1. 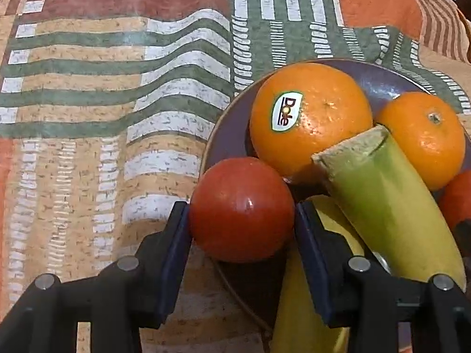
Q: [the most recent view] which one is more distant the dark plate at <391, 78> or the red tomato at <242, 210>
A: dark plate
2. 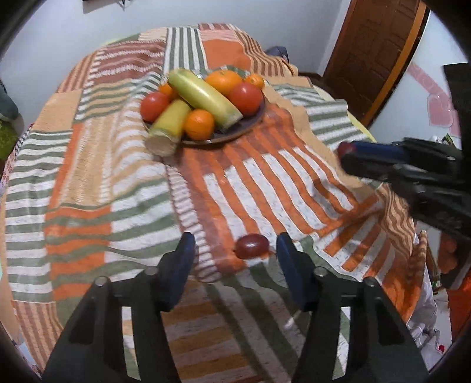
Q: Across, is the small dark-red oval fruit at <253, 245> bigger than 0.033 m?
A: No
